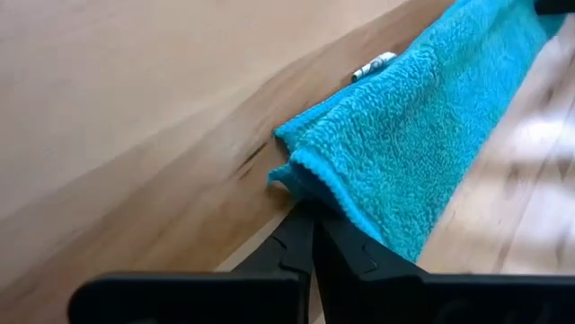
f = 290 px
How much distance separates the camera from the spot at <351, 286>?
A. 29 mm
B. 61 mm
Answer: B
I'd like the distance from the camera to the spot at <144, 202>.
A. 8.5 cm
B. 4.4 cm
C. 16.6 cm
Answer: A
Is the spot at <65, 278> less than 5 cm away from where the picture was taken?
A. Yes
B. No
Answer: B
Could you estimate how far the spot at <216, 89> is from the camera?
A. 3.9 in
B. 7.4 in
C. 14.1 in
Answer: A
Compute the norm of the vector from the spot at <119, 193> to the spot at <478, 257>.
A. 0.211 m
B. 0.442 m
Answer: A
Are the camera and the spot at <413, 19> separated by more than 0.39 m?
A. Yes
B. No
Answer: B
